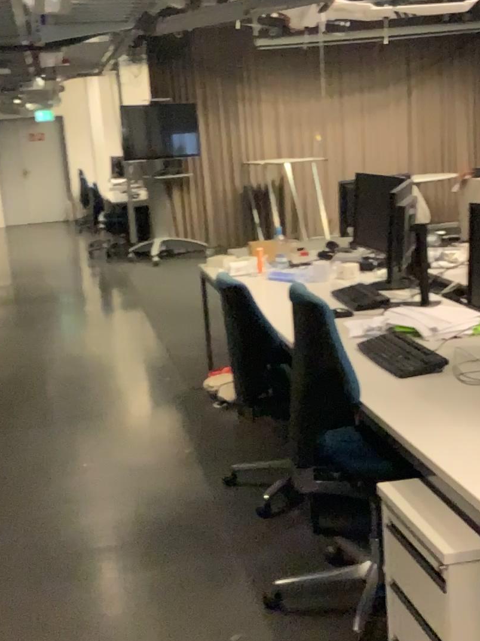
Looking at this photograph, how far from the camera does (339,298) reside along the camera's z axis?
168 inches

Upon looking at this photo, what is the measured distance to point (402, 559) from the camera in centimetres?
235

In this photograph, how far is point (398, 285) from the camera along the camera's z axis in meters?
4.53

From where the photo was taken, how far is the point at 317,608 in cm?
298

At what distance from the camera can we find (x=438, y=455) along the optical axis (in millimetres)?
2303

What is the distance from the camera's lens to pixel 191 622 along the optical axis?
9.95 ft

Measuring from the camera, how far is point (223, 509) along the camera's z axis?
12.9 ft

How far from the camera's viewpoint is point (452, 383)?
2.89 m

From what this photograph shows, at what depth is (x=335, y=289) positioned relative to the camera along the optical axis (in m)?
4.49
